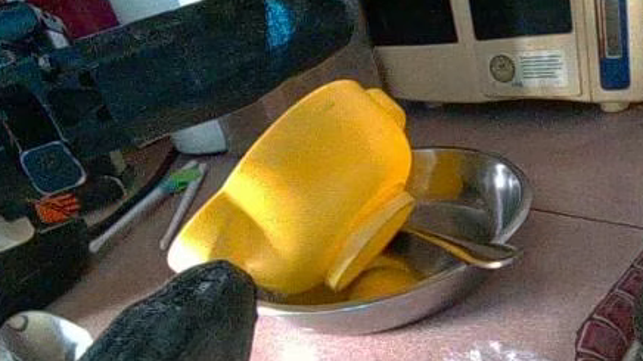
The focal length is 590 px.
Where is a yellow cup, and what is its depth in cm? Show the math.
Position in the image: (304, 187)
Edges: (245, 153), (374, 263)
Apparent span = sqrt((374 - 245)**2 + (263 - 153)**2) = 170 px
Real span ~ 7.4 cm
Depth = focal length * real span / apparent span = 590 * 7.4 / 170 = 25.7 cm
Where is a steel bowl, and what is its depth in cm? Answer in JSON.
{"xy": [482, 201], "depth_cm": 32.2}
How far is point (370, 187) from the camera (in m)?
0.26
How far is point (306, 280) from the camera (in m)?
0.27
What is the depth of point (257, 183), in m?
0.24
